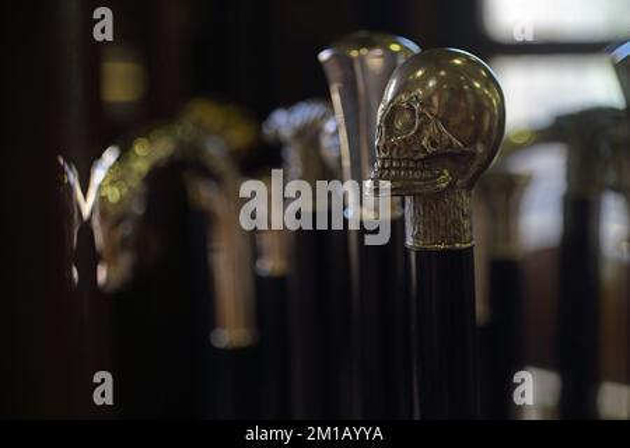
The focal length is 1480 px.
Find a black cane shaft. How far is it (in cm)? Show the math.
Position in the image: (580, 308)
Endpoints: (577, 417), (580, 199)
Span in the image = √((580 - 577)² + (417 - 199)²) = 218 px
Real span ≈ 11.0 cm
Distance = focal length · real span / span in the image = 1480 · 11.0 / 218 = 74.7 cm
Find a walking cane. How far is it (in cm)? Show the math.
Position in the image: (367, 262)
Endpoints: (359, 32), (384, 416)
Span in the image = √((384 - 359)² + (416 - 32)²) = 385 px
Real span ≈ 15.9 cm
Distance = focal length · real span / span in the image = 1480 · 15.9 / 385 = 61.1 cm
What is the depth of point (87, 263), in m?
0.65
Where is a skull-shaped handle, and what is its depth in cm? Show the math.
Position in the image: (438, 142)
Endpoints: (427, 248), (447, 49)
Span in the image = √((447 - 427)² + (248 - 49)²) = 200 px
Real span ≈ 7.3 cm
Distance = focal length · real span / span in the image = 1480 · 7.3 / 200 = 54.0 cm
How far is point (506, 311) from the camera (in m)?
0.77
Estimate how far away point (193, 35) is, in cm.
99.6
